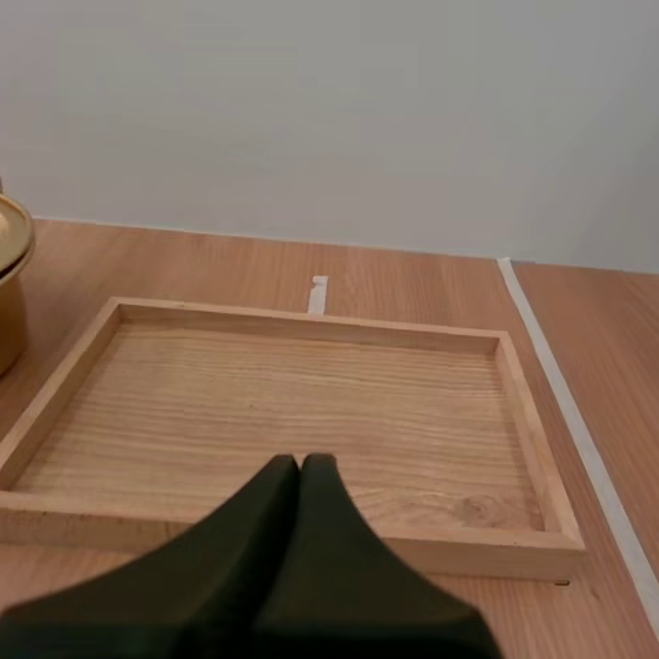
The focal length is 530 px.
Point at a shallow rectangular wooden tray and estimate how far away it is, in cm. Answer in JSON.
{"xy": [175, 397], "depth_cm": 29.6}
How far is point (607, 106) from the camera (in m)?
0.411
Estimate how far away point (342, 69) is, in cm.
39.6
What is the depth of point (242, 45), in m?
0.387
